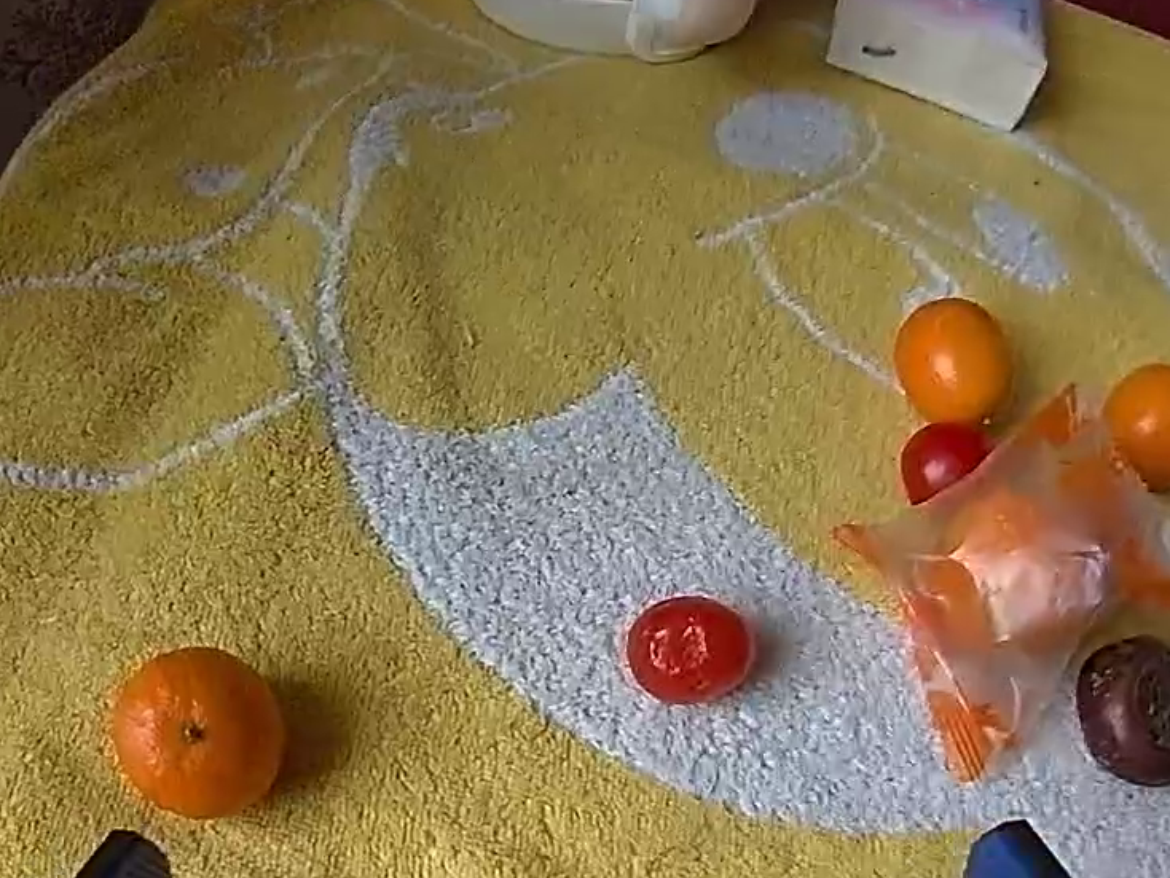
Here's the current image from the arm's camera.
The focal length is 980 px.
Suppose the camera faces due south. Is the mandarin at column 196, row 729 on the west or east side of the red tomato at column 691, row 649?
east

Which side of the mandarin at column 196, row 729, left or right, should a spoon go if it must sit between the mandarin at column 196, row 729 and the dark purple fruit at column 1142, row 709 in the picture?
right

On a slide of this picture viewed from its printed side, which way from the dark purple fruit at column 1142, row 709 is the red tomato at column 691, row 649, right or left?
left

